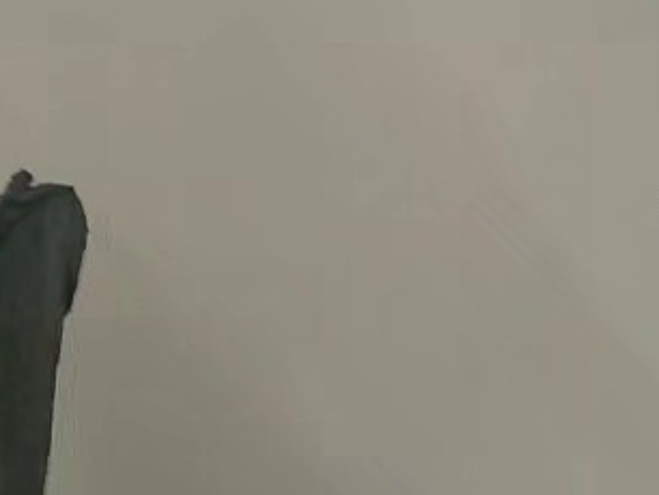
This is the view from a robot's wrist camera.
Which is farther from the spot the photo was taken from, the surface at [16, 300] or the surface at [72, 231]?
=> The surface at [72, 231].
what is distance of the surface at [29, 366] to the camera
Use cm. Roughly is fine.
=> About 8 cm.
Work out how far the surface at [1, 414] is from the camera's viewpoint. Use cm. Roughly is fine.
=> About 7 cm.
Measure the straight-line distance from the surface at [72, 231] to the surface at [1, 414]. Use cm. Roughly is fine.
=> About 3 cm.
